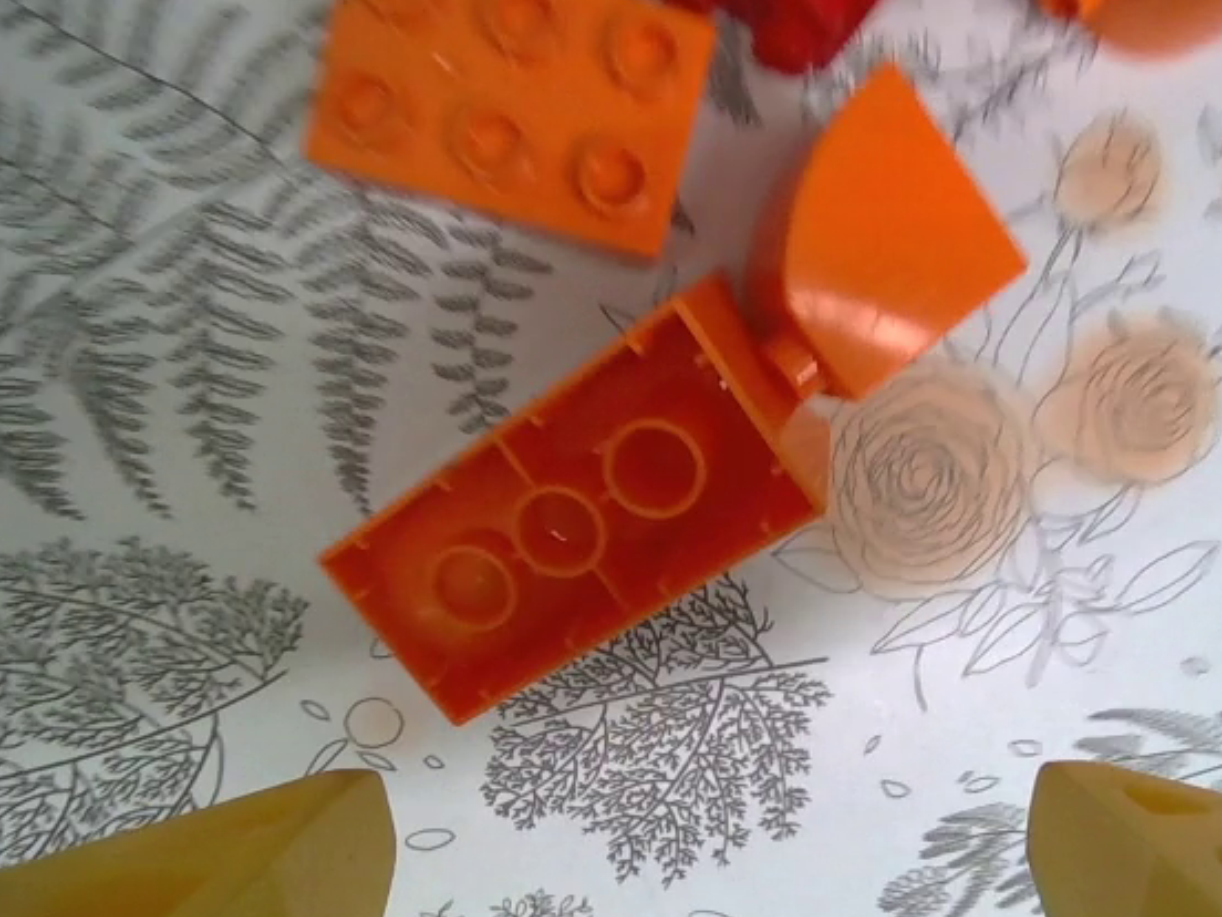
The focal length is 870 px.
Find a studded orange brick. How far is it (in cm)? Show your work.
Pixel: (514, 89)
Edge pixels: (328, 37), (688, 139)
Span in the image = sqrt((688 - 328)^2 + (139 - 37)^2) = 374 px
Actual span: about 4.7 cm
Distance from the camera = focal length * actual span / span in the image = 870 * 4.7 / 374 = 10.9 cm
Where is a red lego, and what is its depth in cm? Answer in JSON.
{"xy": [804, 5], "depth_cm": 11.0}
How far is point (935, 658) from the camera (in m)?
0.15
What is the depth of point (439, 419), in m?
0.14
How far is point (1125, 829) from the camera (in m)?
0.07
